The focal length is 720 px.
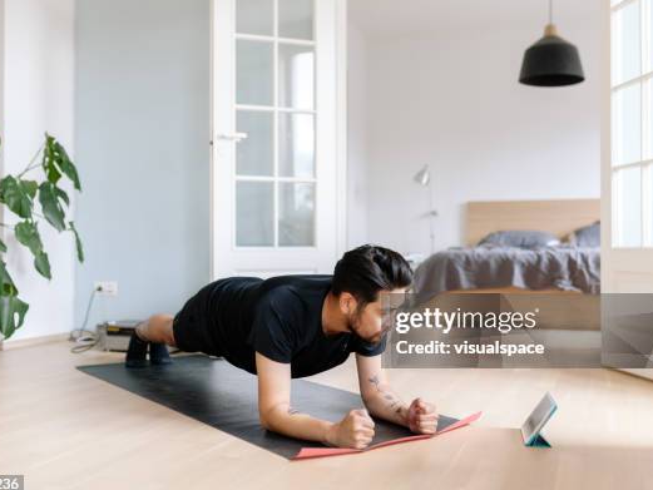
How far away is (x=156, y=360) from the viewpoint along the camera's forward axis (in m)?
3.39

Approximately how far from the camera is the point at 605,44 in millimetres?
3667

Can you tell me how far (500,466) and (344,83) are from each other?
2.81 m

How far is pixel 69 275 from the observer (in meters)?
4.57

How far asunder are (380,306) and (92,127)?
10.8 feet

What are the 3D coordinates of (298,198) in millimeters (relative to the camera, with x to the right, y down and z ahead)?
(-159, -267, 4146)

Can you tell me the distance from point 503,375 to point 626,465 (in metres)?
1.51

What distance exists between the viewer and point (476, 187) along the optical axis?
758 centimetres

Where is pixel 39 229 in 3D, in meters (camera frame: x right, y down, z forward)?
(-1.74, -0.09, 4.33)

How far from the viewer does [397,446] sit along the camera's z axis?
2003 millimetres

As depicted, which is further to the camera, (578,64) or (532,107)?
(532,107)

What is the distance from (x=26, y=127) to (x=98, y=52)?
2.37ft

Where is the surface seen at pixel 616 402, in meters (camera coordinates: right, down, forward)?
(1.09, 0.60, 2.75)

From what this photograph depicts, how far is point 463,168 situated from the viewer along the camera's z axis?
7613 millimetres

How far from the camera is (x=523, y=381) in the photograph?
127 inches

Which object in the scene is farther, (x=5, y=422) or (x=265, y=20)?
(x=265, y=20)

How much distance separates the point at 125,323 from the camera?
159 inches

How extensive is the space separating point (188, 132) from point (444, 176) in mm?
3790

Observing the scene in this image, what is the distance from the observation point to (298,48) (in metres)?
4.14

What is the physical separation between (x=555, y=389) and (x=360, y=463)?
4.86 ft

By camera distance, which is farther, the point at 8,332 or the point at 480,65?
the point at 480,65

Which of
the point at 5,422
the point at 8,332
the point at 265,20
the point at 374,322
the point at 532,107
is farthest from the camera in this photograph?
the point at 532,107

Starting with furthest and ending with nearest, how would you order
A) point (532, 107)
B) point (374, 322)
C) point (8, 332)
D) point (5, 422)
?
point (532, 107)
point (8, 332)
point (5, 422)
point (374, 322)
